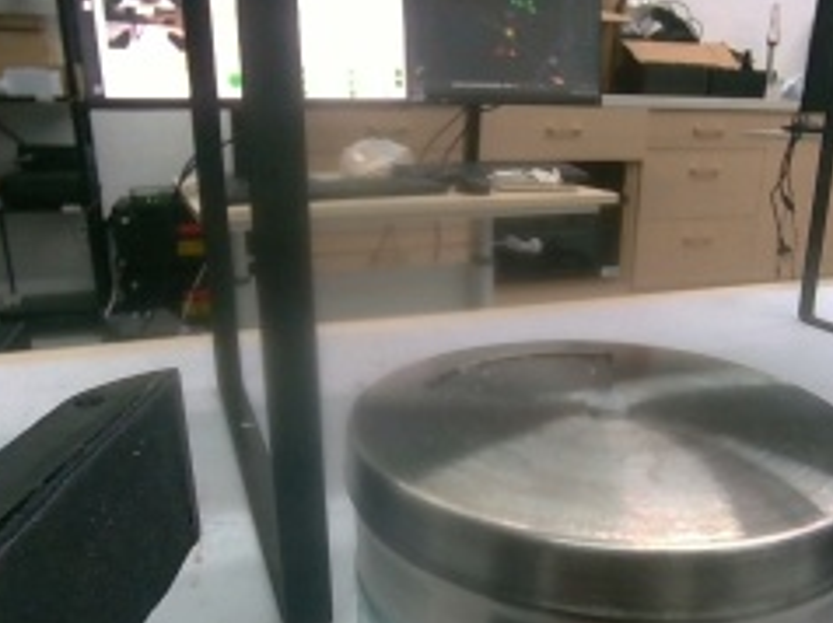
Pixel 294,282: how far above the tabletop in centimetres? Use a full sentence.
Relative to the tabletop, the height of pixel 294,282 is 9.3 cm.
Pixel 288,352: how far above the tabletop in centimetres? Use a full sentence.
Measured up from the tabletop, pixel 288,352 is at 7.8 cm.
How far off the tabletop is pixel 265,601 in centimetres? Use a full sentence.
Relative to the tabletop, the height of pixel 265,601 is 0.0 cm.
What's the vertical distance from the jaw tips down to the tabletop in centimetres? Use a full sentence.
The tool tip's height over the tabletop is 8.7 cm.
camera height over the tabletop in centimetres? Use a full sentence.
The camera is 12.8 cm above the tabletop.
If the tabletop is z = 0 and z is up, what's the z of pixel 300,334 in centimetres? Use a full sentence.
Relative to the tabletop, the height of pixel 300,334 is 8.1 cm.
